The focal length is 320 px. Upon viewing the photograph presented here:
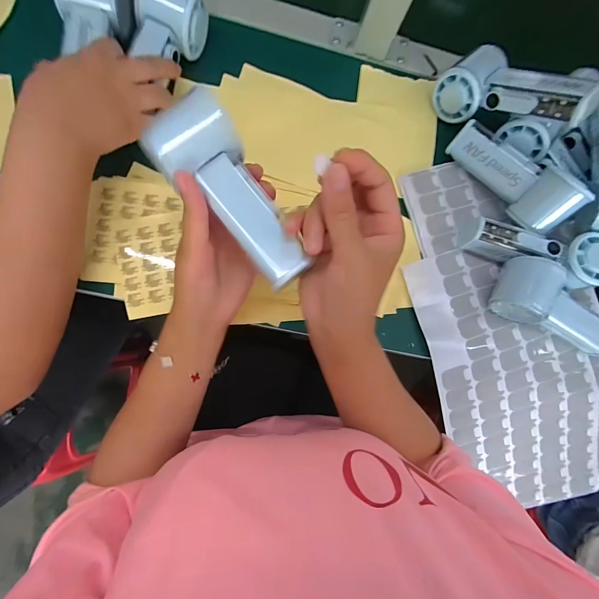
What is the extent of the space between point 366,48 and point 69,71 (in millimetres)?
325

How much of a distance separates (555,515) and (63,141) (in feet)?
3.116

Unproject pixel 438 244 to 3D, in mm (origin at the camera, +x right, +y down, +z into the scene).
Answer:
(164, -62, 401)

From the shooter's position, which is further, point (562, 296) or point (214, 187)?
point (562, 296)

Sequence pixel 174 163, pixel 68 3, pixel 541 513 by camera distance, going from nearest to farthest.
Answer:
pixel 174 163, pixel 68 3, pixel 541 513

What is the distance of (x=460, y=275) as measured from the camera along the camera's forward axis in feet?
1.310

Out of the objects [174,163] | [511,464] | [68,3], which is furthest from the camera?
[511,464]

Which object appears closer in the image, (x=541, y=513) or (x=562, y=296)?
(x=562, y=296)

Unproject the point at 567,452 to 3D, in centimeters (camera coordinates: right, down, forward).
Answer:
(34.6, 20.2, 42.0)

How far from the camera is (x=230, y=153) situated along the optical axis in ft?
0.775

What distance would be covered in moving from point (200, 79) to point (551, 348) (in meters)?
0.521

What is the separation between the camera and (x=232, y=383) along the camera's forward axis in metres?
0.430

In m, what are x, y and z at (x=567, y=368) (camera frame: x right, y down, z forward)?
(0.324, 0.088, 0.403)

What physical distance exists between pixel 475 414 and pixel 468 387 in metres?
0.038

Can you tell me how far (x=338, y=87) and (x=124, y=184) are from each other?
0.283 meters

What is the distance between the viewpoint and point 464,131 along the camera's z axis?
15.69 inches

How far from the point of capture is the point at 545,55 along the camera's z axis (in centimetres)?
124.8

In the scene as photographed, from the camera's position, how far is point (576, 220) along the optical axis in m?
0.407

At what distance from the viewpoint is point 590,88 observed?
343 millimetres

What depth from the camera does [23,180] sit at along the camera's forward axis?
24.6 cm

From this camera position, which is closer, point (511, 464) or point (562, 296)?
point (562, 296)

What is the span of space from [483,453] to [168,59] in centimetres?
57.7

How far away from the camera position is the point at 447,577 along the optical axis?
16.9cm
